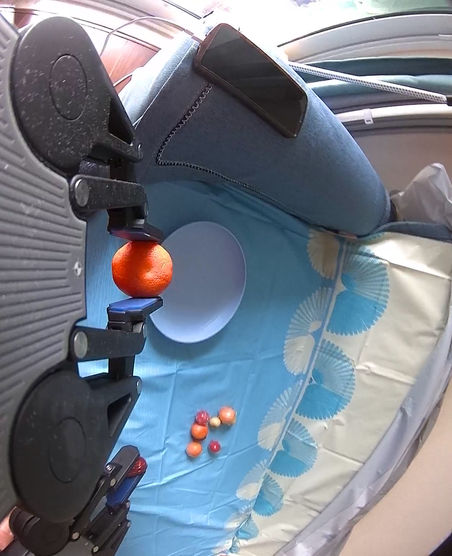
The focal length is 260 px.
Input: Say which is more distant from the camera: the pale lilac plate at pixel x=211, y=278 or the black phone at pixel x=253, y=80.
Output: pale lilac plate
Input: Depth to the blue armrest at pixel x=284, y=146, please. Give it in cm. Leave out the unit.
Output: 30.6
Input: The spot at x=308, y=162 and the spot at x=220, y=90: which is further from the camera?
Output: spot at x=308, y=162
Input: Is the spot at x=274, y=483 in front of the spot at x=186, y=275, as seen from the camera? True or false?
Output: False.
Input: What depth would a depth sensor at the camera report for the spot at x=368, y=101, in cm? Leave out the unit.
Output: 61.5
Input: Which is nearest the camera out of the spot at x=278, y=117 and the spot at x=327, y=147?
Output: spot at x=278, y=117
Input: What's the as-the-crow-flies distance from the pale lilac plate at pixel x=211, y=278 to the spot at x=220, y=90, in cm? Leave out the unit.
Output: 30.0
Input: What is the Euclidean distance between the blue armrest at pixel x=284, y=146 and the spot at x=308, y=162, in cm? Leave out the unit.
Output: 6.2
